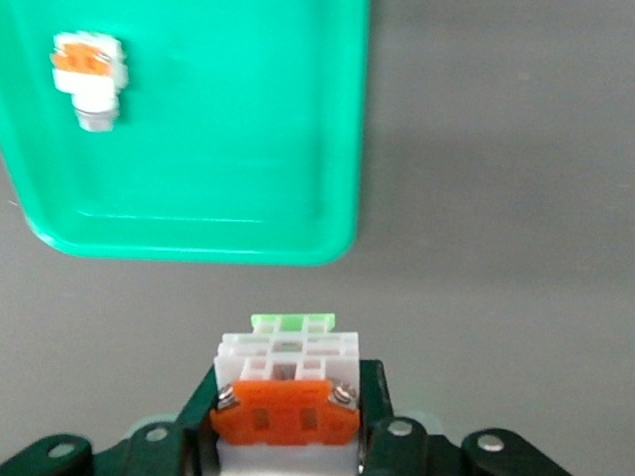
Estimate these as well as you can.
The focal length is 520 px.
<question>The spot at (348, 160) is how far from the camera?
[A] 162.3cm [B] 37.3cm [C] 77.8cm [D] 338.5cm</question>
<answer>B</answer>
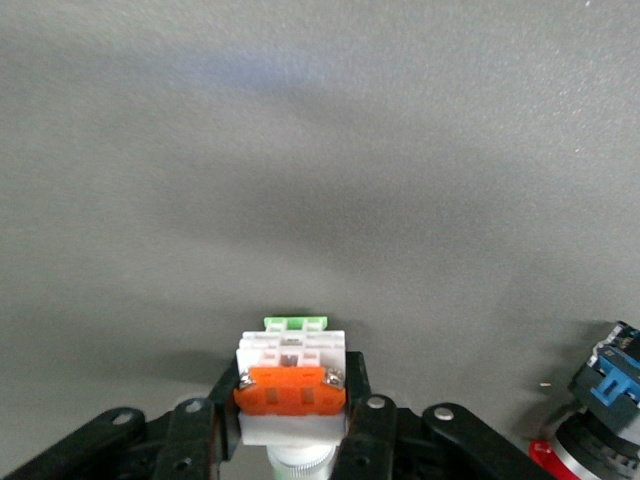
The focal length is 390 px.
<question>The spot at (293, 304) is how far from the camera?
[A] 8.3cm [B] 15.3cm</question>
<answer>B</answer>
